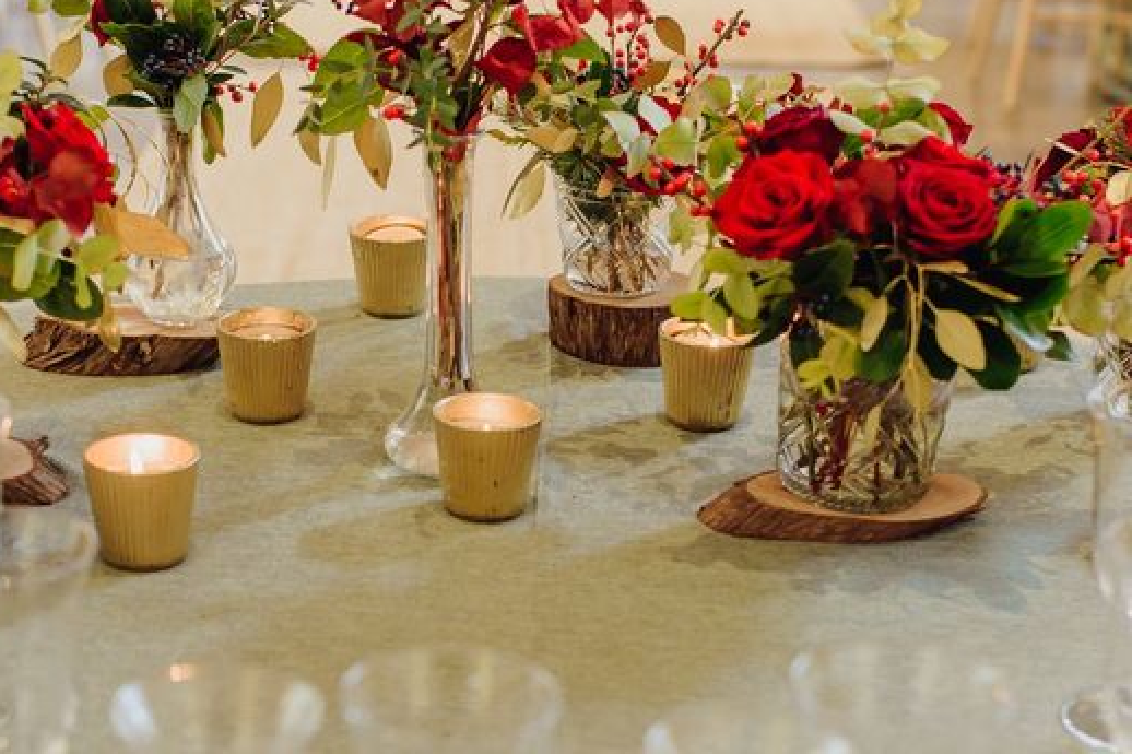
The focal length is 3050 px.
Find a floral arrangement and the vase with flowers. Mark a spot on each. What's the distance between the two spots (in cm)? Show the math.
Floral arrangement: at (883, 248), depth ≈ 162.7 cm
Vase with flowers: at (180, 77), depth ≈ 184.5 cm
Gap across the image ≈ 40.7 cm
Depth gap = 184.5 - 162.7 = 21.8 cm
Straight-line distance = √(gap across the image² + depth gap²) = √(40.7² + 21.8²) = 46.2 cm
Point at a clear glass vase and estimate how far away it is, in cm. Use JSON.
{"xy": [442, 309], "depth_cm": 178.8}
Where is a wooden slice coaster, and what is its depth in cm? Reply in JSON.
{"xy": [833, 525], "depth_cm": 168.5}
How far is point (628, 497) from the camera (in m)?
1.747
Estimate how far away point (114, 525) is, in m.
1.626
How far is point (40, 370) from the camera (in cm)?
192.7
